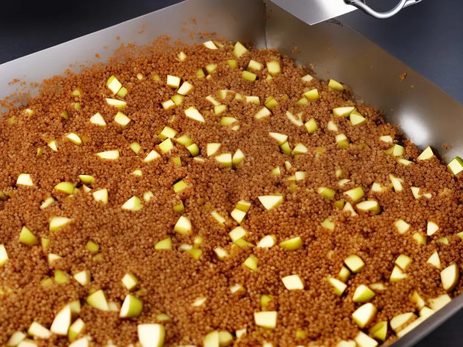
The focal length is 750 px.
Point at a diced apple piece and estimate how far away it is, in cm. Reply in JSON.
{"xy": [61, 321], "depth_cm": 46.8}
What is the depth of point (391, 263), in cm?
50.3
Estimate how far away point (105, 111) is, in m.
0.597
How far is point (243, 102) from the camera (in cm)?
61.1
